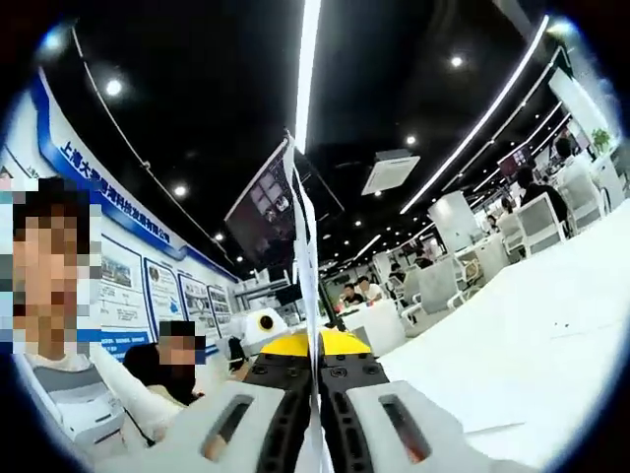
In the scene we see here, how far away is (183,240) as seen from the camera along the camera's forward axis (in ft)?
9.513

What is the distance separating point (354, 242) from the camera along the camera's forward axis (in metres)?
5.413

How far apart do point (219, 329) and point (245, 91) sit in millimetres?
3494

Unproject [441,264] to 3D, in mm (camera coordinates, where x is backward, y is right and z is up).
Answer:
(-1796, 1264, -253)

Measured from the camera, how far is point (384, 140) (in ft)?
9.738

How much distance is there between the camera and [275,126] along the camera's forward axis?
84.84 inches

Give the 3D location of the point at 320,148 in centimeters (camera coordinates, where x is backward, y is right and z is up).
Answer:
(-280.4, 7.2, 131.9)

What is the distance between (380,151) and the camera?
3.201 m

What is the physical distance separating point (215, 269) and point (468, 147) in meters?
6.527

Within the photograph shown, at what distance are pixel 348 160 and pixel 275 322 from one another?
3300 mm

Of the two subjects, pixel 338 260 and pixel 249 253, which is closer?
pixel 249 253

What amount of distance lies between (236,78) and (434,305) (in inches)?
115.64

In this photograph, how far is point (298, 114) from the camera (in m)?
1.696

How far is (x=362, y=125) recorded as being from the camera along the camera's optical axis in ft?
8.479

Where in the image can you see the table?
(512, 355)

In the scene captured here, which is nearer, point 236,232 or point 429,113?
point 236,232

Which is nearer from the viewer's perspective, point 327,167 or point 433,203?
point 327,167

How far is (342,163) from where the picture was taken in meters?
3.230
